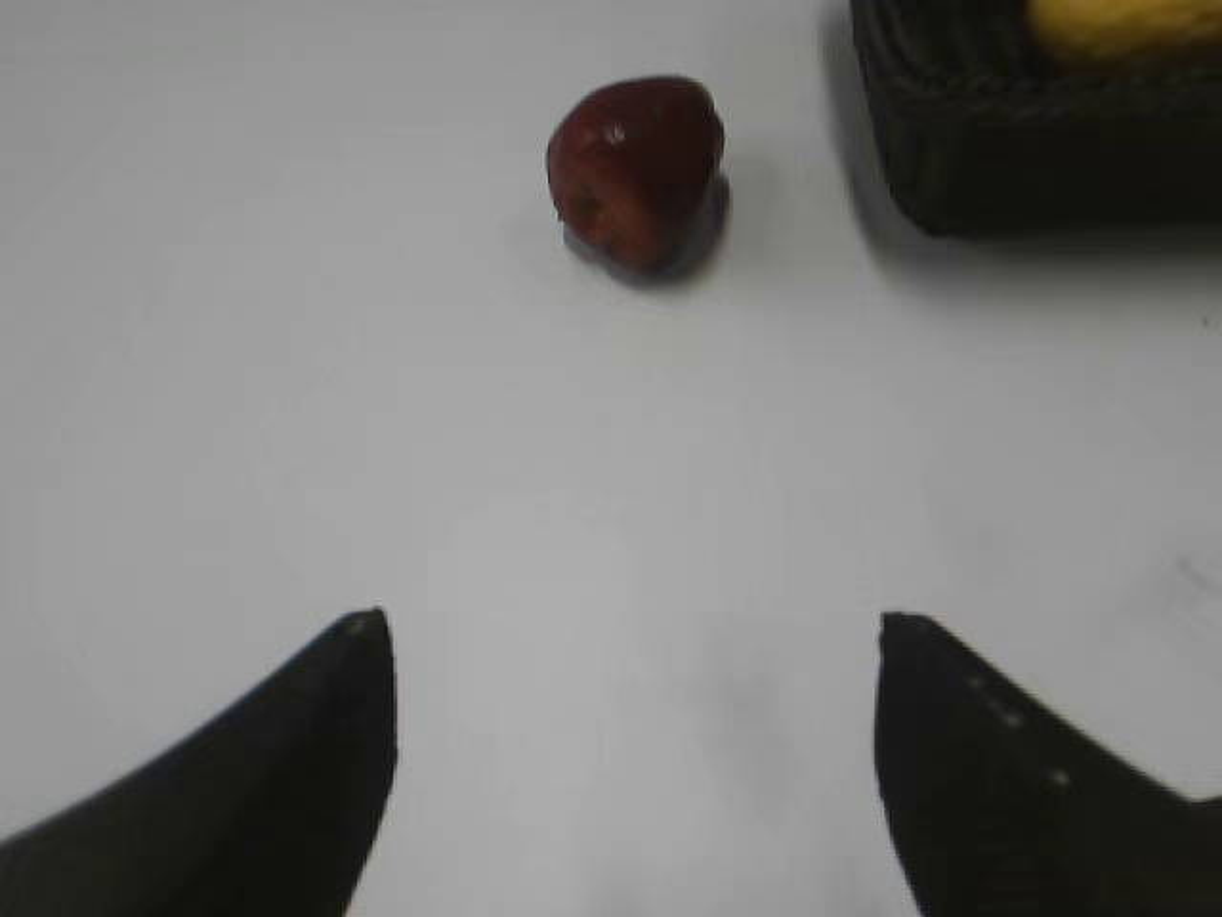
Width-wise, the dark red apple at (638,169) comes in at 0.074 m.
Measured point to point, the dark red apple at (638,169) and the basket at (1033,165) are 0.153 m apart.
